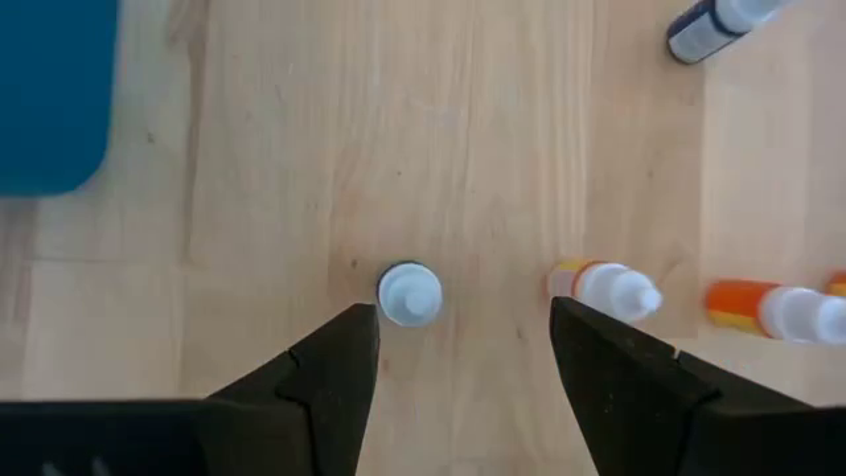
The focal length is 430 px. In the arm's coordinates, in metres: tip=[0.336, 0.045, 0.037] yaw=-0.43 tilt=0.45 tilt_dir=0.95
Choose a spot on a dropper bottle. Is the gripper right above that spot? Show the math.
Dropper bottle: pixel (409, 294)
Where the gripper would land: (442, 301)
Offset right in the picture ≈ -0.012 m
Offset up in the picture ≈ 0.003 m
Picture right, in the arm's axes = (cos(yaw), sin(yaw)) = (cos(-0.43), sin(-0.43)) = (0.909, -0.417)
Picture up, in the arm's axes = (-sin(yaw), cos(yaw)) = (0.417, 0.909)
Move = offset right × picture right + offset up × picture up = -0.012 × (0.909, -0.417) + 0.003 × (0.417, 0.909) = (-0.010, 0.008) m
Target = tip + move = (0.336, 0.045) + (-0.010, 0.008) = (0.326, 0.053) m
Distance to move = √((-0.010)² + 0.008²) = 0.013 m
Lined up (within 0.02 m)? 0.013 < 0.02, so yes
